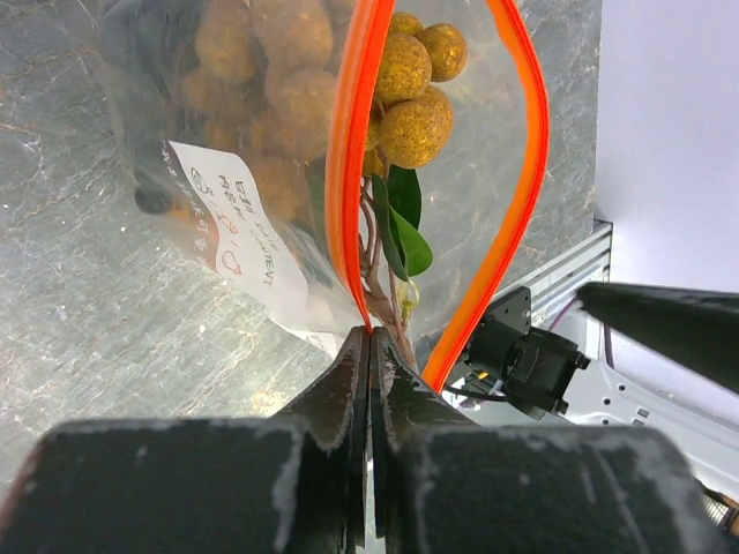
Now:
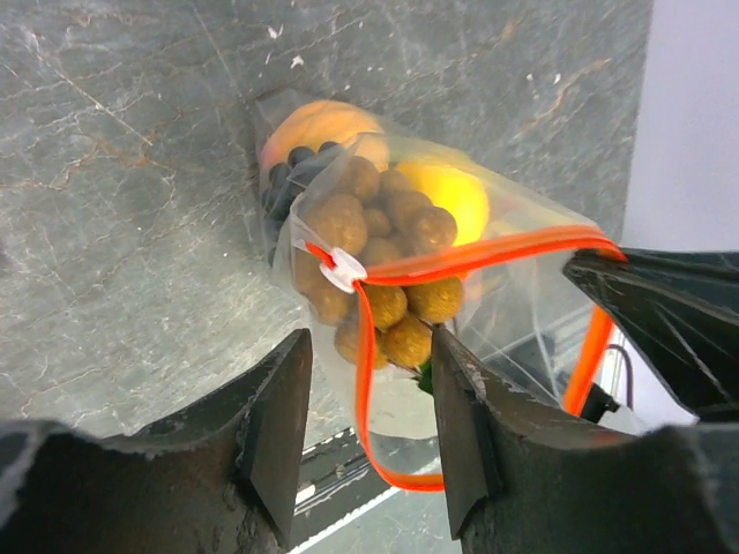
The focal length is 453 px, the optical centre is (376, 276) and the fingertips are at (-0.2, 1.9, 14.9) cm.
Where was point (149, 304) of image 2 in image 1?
[37, 292]
